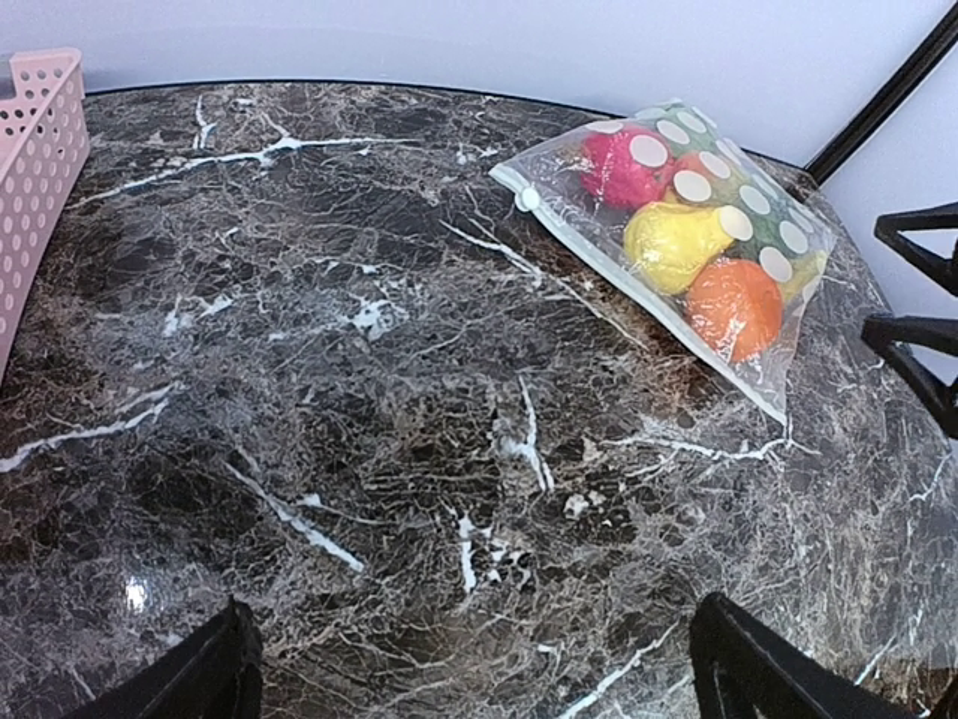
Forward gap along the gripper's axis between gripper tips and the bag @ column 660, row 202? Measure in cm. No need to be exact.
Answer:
30 cm along the approach axis.
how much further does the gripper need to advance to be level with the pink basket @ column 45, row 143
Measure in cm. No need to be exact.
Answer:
Around 19 cm forward.
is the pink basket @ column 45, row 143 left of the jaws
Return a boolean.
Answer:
True
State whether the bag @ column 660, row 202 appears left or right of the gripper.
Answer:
The answer is right.
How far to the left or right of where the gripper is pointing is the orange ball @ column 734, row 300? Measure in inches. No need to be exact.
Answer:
Roughly 7 in right for the orange ball @ column 734, row 300.
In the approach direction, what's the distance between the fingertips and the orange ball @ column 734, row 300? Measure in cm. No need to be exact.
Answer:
About 24 cm.
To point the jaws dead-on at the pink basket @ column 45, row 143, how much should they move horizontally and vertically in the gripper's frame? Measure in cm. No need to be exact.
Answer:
The sideways and vertical offset from the gripper's axis to the pink basket @ column 45, row 143 is 25 cm left and 12 cm up.
